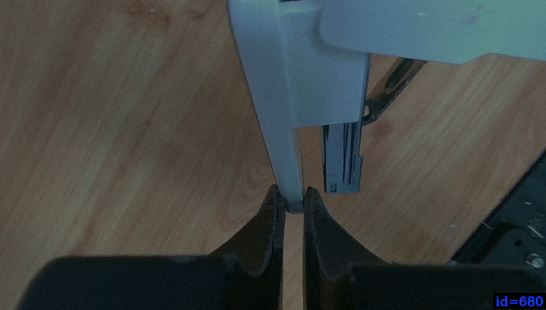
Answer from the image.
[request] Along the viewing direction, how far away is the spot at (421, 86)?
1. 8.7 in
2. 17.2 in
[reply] 1.
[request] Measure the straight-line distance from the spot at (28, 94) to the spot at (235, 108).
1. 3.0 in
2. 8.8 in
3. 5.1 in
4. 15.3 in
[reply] 3.
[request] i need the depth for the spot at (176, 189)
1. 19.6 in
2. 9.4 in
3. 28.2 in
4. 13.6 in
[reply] 2.
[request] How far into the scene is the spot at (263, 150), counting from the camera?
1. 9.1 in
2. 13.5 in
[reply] 1.
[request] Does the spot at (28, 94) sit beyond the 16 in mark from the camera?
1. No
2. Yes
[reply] 1.
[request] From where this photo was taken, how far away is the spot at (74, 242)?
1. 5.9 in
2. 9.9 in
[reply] 2.
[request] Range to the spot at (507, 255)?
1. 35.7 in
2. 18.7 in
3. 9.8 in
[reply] 3.
